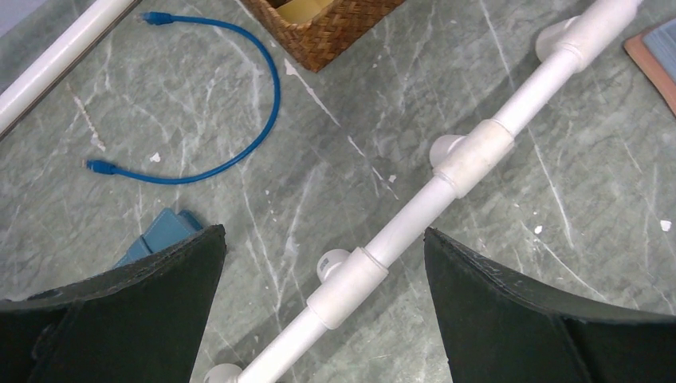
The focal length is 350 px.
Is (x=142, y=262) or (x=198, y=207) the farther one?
(x=198, y=207)

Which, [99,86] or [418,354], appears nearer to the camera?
[418,354]

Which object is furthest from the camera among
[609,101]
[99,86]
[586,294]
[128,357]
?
[99,86]

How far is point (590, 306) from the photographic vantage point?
71mm

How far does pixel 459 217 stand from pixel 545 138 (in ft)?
0.369

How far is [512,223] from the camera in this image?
320 mm

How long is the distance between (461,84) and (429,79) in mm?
33

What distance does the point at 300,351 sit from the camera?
0.274m

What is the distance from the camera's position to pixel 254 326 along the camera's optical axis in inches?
13.28

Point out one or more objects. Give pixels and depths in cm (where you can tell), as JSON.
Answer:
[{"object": "small blue block", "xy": [163, 231], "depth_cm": 33.2}, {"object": "low white pipe", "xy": [348, 288], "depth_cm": 26.9}, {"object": "blue cable", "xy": [242, 155]}]

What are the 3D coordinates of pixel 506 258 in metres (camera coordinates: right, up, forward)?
(0.157, -0.059, 0.316)

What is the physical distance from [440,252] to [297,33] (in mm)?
249

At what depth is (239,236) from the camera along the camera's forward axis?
0.353 metres

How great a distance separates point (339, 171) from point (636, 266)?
0.919ft

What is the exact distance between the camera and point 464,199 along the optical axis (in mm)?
329

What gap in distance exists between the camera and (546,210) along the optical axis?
0.318 m

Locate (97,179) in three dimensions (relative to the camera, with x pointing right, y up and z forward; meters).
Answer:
(-0.270, 0.016, 0.385)

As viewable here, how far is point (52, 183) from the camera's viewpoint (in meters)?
0.391
